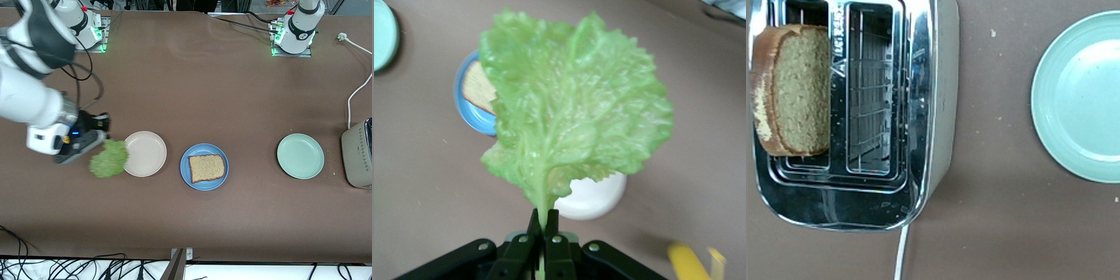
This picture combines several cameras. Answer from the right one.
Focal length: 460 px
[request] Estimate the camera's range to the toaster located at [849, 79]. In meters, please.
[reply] 0.392 meters.
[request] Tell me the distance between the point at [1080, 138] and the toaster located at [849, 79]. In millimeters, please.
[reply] 287 millimeters.
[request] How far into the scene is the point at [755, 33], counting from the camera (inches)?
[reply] 15.6 inches.
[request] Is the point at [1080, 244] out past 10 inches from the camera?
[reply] Yes.
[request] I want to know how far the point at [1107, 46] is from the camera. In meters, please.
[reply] 0.514 meters.
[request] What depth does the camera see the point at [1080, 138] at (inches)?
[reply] 21.0 inches.
